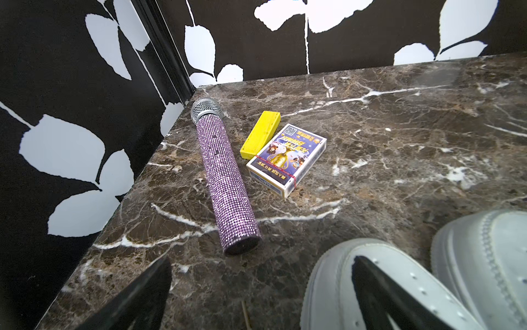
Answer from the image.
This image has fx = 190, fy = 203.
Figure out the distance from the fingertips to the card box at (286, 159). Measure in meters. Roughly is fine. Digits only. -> 0.14
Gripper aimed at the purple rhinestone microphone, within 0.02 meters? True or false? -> false
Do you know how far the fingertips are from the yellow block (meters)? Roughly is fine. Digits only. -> 0.20
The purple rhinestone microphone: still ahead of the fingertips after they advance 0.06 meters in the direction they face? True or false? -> true
